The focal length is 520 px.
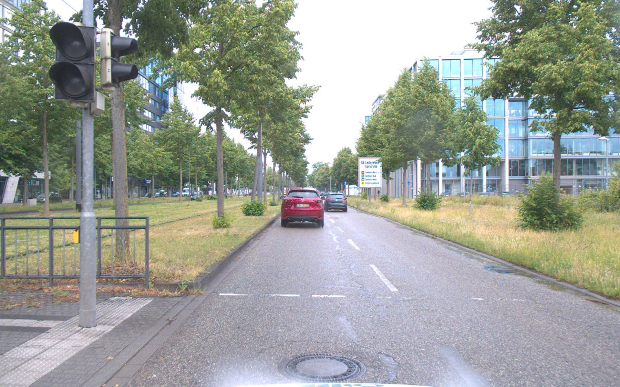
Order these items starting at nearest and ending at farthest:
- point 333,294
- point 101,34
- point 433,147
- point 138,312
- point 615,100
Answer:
point 101,34, point 138,312, point 333,294, point 615,100, point 433,147

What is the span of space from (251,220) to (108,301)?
1594 cm

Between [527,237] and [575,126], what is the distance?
13.0ft

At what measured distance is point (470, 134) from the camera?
27349 mm

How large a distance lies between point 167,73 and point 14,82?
14.2m

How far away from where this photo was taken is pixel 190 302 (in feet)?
23.2

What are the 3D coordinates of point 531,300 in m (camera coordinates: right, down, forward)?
(3.14, 1.52, 7.56)

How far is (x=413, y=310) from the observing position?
22.4 feet

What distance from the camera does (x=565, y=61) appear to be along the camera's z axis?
16789 millimetres

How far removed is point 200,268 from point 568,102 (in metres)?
13.8

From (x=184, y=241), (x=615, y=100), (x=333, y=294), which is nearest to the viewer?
(x=333, y=294)

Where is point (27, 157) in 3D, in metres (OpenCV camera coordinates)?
(-25.76, -2.78, 46.72)

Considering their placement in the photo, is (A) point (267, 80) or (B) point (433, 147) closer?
(A) point (267, 80)

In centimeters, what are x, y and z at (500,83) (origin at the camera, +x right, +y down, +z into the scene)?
(635, -351, 1785)

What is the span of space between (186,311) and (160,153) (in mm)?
44034

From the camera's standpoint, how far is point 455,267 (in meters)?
10.9

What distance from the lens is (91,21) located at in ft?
18.5

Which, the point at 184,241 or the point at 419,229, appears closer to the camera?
the point at 184,241

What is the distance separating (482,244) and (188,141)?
50.6 m

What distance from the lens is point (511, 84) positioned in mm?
17930

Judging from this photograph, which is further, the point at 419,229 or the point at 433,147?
the point at 433,147

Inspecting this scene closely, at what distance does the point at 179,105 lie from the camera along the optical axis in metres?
57.6

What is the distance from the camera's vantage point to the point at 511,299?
24.8 feet
